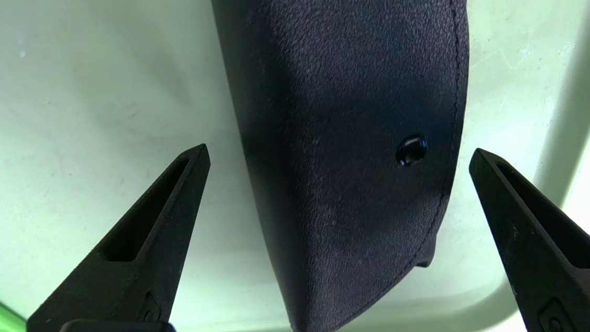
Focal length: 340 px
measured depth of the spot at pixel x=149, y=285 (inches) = 2.9
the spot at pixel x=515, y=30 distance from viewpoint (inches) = 4.4
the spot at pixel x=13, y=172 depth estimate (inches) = 5.7
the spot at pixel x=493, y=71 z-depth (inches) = 4.7
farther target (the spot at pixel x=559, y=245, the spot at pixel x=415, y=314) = spot at pixel x=415, y=314
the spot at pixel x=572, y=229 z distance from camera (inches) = 3.1
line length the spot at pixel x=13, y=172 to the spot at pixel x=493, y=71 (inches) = 7.6
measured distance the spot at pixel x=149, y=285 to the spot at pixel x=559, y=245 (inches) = 3.7
